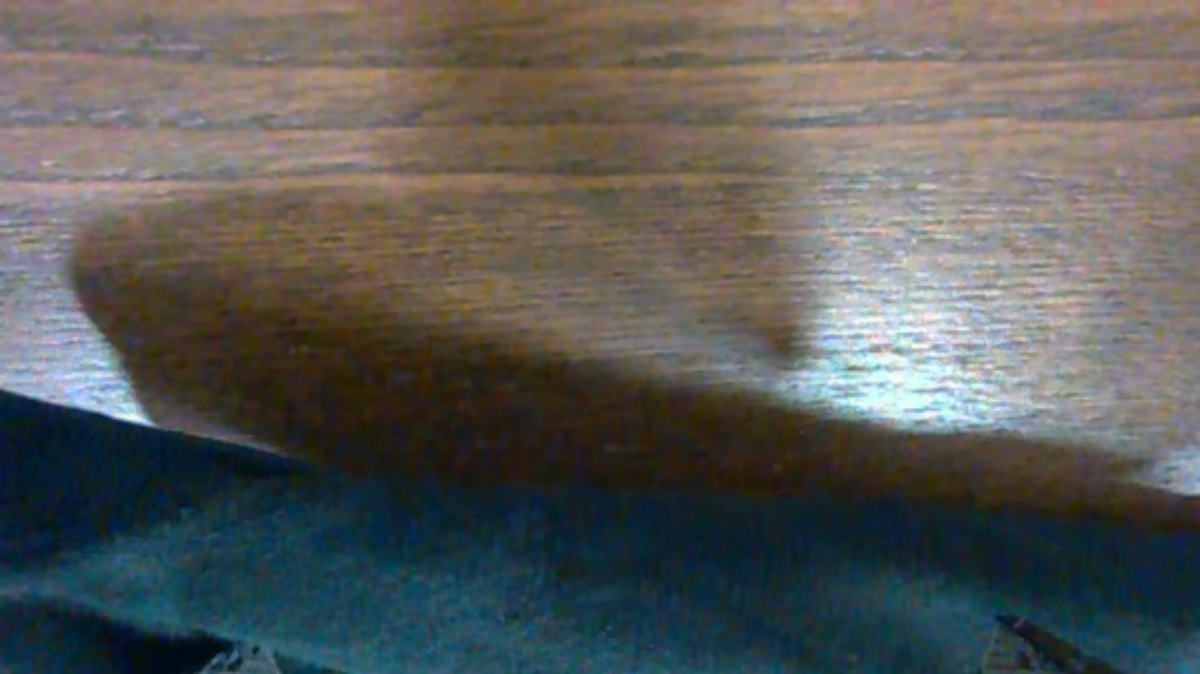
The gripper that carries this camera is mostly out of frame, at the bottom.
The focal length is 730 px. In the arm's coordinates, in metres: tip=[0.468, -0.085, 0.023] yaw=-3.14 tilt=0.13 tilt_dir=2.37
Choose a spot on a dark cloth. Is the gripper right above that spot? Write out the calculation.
Dark cloth: at (547, 643)
Spot straight below the gripper: (622, 597)
Gap right in the image ≈ -0.011 m
Gap up in the image ≈ -0.006 m
Image right, in the arm's axes = (cos(yaw), sin(yaw)) = (cos(-3.14), sin(-3.14)) = (-1.000, -0.002)
Image up, in the arm's axes = (-sin(yaw), cos(yaw)) = (0.002, -1.000)
Move = gap right × image right + gap up × image up = -0.011 × (-1.000, -0.002) + (-0.006) × (0.002, -1.000) = (0.011, 0.006) m
Goal = tip + move = (0.468, -0.085) + (0.011, 0.006) = (0.479, -0.079) m
Distance to move = √(0.011² + 0.006²) = 0.013 m
Lined up (within 0.02 m)? 0.013 < 0.02, so yes
